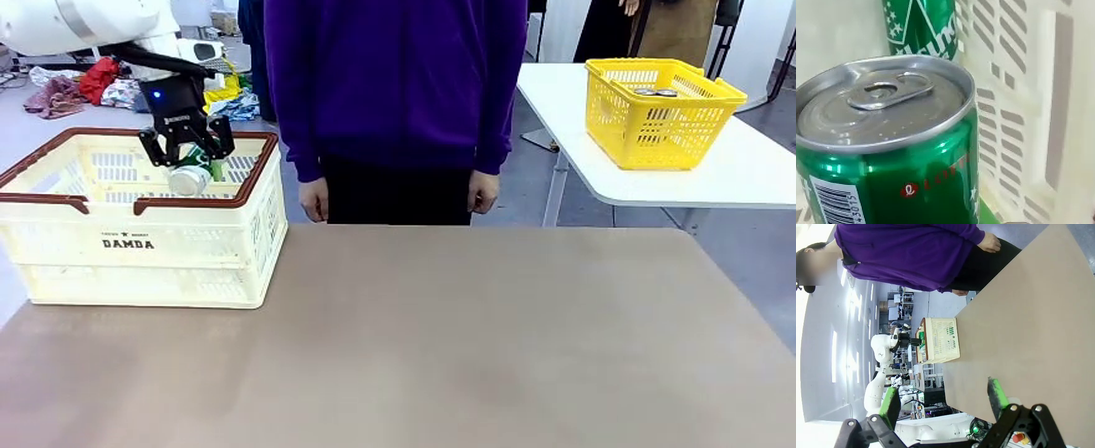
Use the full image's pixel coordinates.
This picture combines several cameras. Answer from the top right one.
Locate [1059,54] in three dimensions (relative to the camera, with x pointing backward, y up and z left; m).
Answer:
(-0.169, 0.027, -0.054)

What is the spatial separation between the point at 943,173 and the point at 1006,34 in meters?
0.140

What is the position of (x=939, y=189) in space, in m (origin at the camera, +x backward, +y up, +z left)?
(-0.097, -0.020, 0.001)

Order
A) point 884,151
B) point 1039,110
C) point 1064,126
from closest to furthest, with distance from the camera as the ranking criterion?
point 884,151 → point 1064,126 → point 1039,110

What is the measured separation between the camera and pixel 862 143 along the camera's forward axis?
0.089m

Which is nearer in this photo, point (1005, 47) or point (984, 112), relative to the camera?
point (1005, 47)

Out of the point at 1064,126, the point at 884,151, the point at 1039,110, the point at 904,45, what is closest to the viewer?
the point at 884,151

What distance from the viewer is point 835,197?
9.3 centimetres

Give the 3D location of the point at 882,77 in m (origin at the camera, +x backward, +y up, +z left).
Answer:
(-0.117, 0.011, 0.020)

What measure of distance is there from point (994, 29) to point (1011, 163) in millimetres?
88

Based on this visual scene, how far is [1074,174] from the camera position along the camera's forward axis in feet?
0.561

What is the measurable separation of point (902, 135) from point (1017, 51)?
5.35 inches

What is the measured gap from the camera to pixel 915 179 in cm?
9.2

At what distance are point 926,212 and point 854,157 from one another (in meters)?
0.025

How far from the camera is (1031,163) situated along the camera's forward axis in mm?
217

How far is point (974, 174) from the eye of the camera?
109 millimetres

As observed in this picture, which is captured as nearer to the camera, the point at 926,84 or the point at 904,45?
the point at 926,84

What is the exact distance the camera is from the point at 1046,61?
183 mm

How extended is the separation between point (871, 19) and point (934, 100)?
7.77 inches

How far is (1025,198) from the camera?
0.753ft

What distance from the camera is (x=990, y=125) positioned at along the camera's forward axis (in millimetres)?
263

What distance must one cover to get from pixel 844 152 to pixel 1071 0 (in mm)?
116
